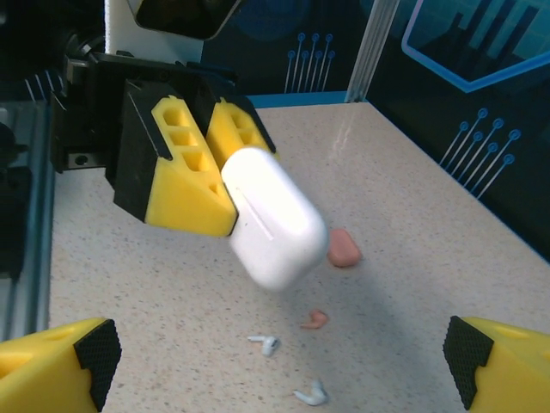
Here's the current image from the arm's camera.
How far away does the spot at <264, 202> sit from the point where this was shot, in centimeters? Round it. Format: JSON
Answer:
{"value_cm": 13}
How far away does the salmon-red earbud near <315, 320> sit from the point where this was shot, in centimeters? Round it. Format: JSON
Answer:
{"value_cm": 40}
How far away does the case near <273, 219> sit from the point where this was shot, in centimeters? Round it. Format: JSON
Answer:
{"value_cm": 13}
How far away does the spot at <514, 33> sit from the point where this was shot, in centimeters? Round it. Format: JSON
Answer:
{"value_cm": 56}
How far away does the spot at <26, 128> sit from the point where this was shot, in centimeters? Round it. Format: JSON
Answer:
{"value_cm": 58}
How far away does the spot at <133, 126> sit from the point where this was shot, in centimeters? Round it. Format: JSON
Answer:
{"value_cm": 14}
